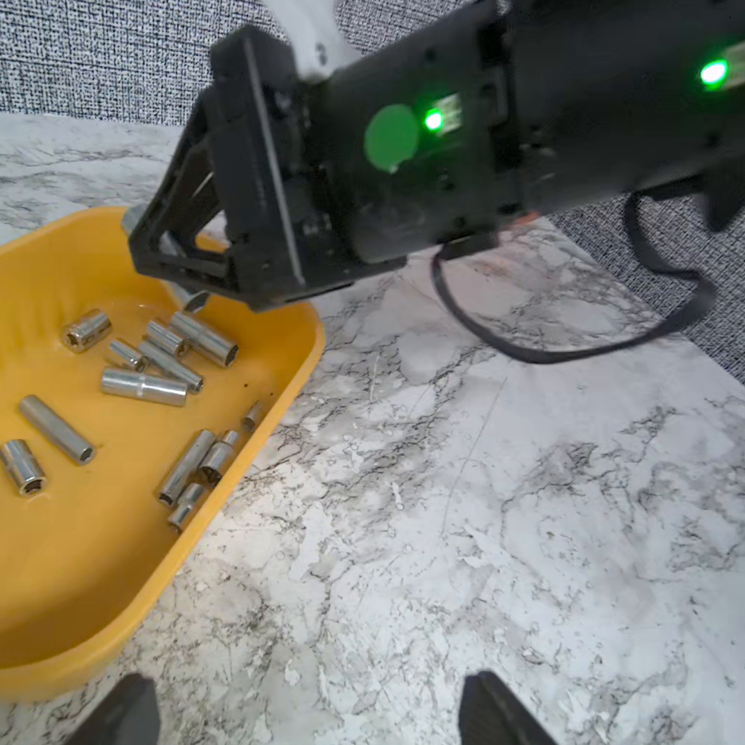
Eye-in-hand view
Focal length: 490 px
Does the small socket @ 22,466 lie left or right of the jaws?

Left.

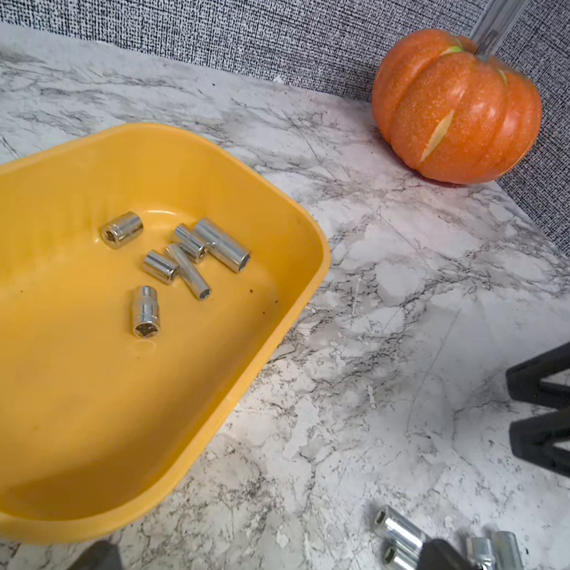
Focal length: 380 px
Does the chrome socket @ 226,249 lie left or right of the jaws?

Left.

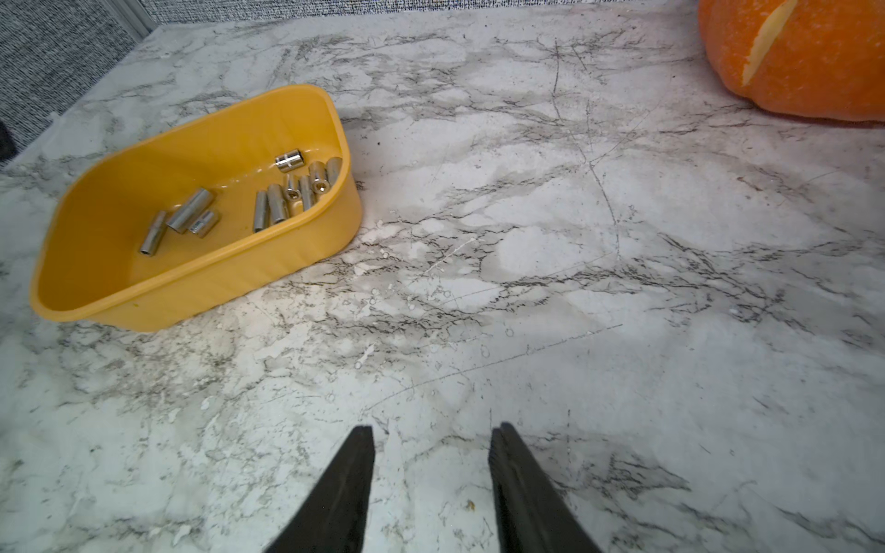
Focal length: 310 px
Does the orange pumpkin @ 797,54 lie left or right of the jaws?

Right.

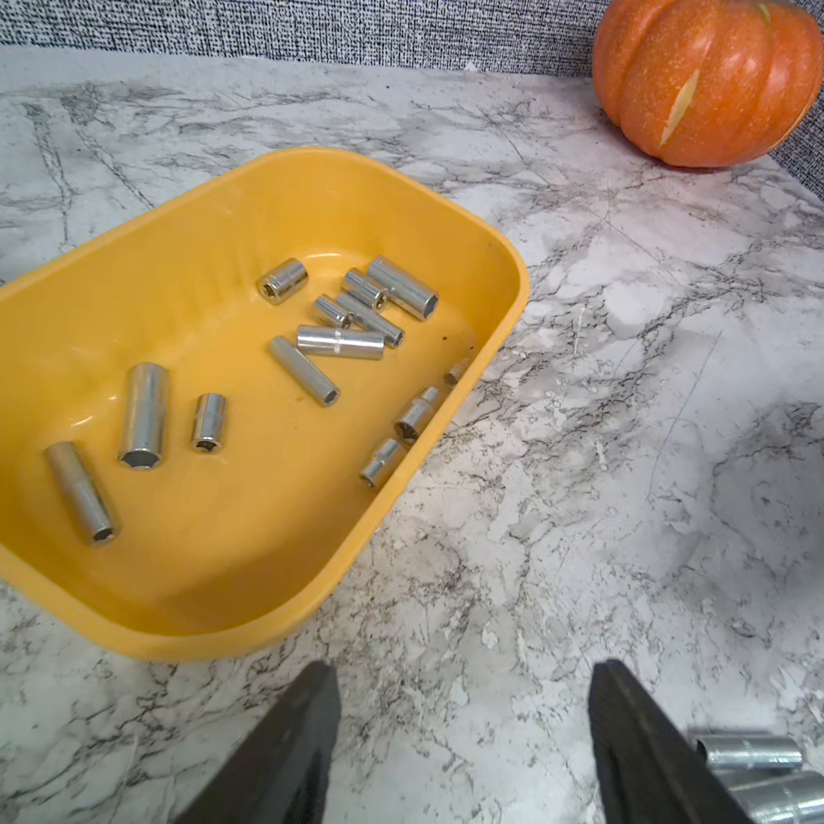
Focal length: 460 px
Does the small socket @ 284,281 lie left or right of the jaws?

Left.

